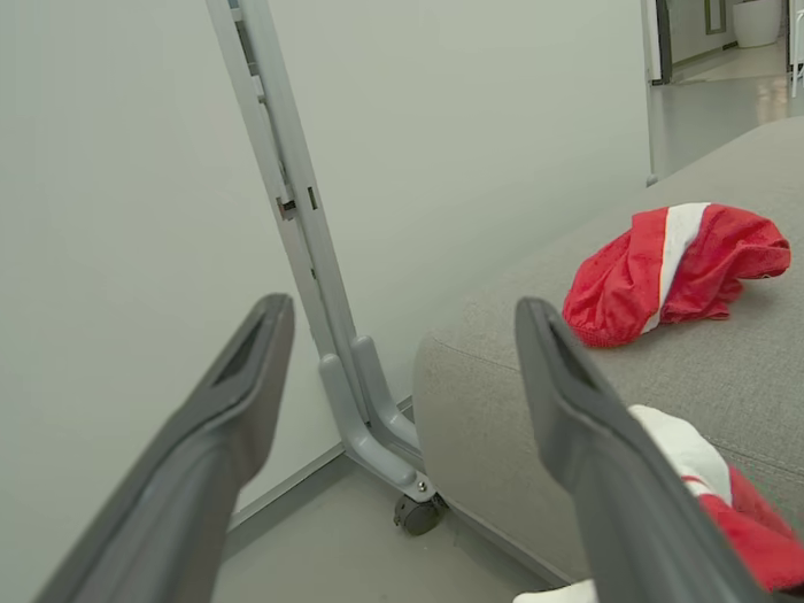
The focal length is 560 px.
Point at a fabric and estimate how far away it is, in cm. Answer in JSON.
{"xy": [659, 279], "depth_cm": 49.9}
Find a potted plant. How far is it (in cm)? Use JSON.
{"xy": [757, 15], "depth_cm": 433.6}
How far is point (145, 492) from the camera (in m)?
0.067
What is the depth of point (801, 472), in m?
0.385
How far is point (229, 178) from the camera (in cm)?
76.8
